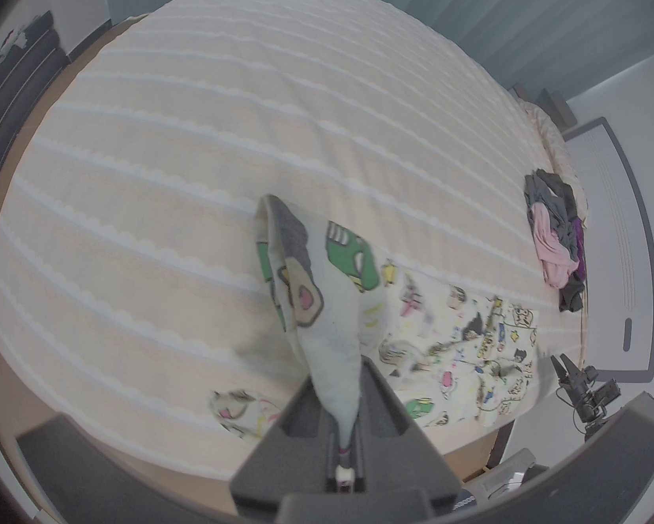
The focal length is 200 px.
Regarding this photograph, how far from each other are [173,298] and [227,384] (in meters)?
0.102

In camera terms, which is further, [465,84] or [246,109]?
[465,84]

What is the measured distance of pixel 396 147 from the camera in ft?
0.941

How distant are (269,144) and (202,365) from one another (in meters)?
0.260

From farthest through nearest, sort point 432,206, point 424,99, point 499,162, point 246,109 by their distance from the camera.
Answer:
point 499,162
point 424,99
point 432,206
point 246,109

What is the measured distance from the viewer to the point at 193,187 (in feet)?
0.652

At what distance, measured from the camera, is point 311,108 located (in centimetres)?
25.4

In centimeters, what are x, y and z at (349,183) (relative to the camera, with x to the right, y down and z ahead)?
(2.9, -10.1, 25.3)

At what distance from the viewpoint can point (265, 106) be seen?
0.234 metres

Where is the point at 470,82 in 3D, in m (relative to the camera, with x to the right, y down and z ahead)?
(0.494, -0.629, 0.457)

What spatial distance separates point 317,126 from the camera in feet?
0.825

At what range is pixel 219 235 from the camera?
0.662ft

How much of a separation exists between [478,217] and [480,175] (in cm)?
11.5

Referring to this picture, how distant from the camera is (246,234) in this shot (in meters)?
0.210

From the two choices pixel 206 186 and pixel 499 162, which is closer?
pixel 206 186

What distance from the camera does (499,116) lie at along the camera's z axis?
0.470m

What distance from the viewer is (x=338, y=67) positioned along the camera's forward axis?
28.3 cm

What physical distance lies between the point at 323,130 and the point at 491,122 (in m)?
0.597

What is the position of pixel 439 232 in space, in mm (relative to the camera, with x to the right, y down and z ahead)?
(173, -45, 287)

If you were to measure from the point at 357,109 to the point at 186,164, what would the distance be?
10.37 inches

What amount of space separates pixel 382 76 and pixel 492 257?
426 millimetres

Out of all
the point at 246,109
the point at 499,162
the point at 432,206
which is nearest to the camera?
the point at 246,109

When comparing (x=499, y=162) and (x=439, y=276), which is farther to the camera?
(x=499, y=162)
